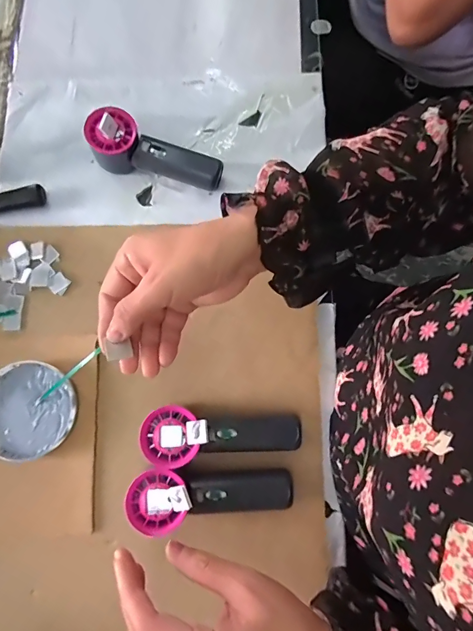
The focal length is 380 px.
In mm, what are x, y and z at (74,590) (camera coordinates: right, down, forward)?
(-161, 272, 377)

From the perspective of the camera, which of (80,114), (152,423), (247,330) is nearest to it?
(152,423)

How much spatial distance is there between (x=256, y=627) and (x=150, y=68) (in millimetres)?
608

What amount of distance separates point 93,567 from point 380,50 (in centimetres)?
84.8

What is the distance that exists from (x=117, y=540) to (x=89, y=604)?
6.0 cm

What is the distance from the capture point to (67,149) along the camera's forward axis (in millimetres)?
484

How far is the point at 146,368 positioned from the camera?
301 mm

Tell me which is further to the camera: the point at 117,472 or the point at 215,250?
the point at 117,472

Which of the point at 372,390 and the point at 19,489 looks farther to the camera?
the point at 19,489

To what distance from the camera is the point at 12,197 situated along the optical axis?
45.6cm

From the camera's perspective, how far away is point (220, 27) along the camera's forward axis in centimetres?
52.3

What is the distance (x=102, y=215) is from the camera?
46.8cm

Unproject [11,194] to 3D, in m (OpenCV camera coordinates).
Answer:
(-0.270, -0.146, 0.457)

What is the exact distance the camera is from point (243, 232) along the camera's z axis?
0.892ft

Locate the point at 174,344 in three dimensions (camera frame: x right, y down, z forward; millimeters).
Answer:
(-51, 24, 314)

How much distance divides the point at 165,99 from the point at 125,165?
11.3 centimetres

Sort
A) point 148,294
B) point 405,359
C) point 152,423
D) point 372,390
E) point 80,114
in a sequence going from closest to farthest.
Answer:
point 405,359 < point 148,294 < point 372,390 < point 152,423 < point 80,114

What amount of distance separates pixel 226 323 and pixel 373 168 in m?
0.20

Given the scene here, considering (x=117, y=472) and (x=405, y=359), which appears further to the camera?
(x=117, y=472)

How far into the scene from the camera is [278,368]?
15.79 inches

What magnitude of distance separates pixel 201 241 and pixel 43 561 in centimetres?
35.6

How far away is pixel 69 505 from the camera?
15.46 inches

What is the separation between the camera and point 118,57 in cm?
50.9
